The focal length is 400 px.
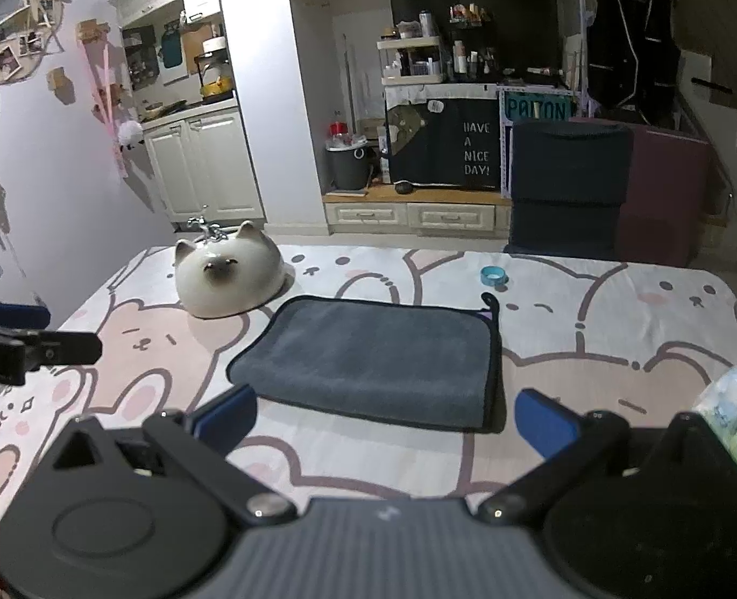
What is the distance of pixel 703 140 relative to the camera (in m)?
1.285

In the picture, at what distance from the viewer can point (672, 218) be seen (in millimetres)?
1486

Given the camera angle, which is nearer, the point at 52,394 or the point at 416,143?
the point at 52,394

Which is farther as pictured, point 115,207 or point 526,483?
point 115,207

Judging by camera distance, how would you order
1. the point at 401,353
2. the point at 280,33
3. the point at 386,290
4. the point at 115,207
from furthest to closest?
the point at 280,33
the point at 115,207
the point at 386,290
the point at 401,353

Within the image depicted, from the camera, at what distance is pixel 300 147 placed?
7.087ft

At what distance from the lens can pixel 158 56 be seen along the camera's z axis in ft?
8.118

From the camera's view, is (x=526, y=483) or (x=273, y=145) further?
(x=273, y=145)

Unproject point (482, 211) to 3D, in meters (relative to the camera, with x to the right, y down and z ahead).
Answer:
(0.617, -0.480, 2.076)

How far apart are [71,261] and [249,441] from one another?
0.927 m

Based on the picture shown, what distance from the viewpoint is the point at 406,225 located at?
2.268 metres

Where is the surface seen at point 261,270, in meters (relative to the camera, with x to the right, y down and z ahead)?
(-0.158, -0.043, 0.575)

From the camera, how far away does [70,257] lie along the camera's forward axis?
2.961 ft

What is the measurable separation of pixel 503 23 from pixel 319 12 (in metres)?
1.065

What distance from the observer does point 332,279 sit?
0.626 m

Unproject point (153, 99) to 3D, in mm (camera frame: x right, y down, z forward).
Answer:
(-1822, -1664, 2700)

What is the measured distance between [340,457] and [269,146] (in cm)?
219.2

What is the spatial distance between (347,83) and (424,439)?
2.415m

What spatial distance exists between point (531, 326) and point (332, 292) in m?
0.290

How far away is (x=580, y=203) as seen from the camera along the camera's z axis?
108.3 cm

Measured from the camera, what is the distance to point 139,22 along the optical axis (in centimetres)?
204.7

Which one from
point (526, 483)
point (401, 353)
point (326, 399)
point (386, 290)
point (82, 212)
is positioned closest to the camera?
point (526, 483)

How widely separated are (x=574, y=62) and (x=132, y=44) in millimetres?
3042
